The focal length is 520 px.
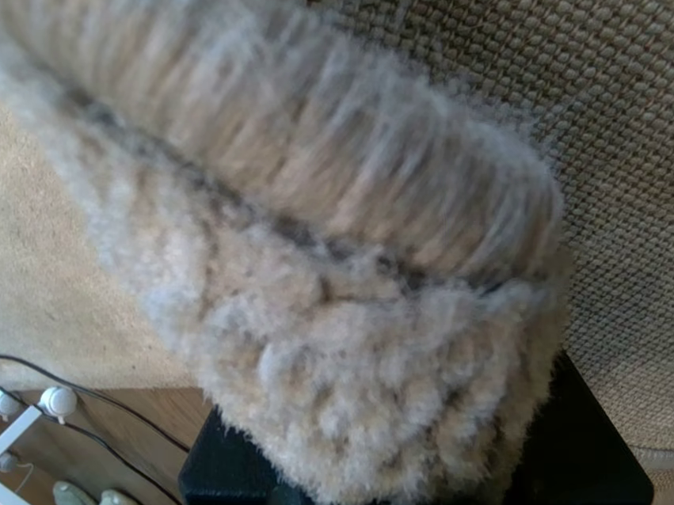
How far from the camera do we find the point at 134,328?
58.0 cm

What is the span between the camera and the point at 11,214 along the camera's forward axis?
0.53 metres

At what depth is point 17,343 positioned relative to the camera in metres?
0.77

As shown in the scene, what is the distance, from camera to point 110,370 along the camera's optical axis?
680 millimetres

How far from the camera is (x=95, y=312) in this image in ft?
1.95

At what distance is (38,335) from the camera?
70.8 cm

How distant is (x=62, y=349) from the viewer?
70.6 cm

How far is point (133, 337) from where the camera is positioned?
1.948 ft

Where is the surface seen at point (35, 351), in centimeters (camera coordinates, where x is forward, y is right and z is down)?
(76.0, -44.6, 14.7)

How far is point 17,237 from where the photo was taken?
0.55 meters
